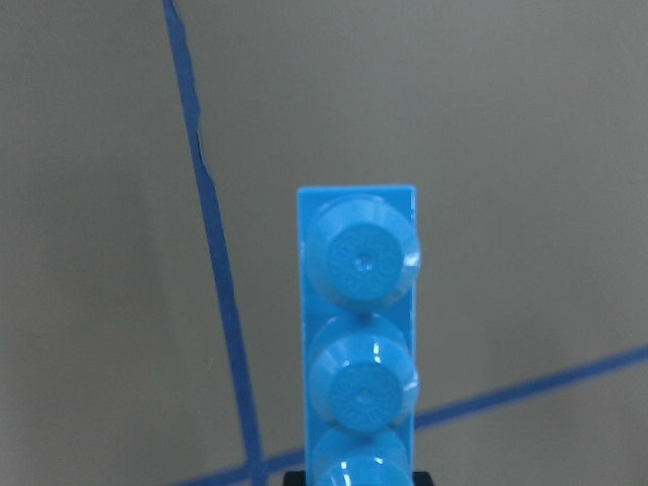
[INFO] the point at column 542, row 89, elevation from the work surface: 0 mm
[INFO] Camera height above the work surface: 285 mm
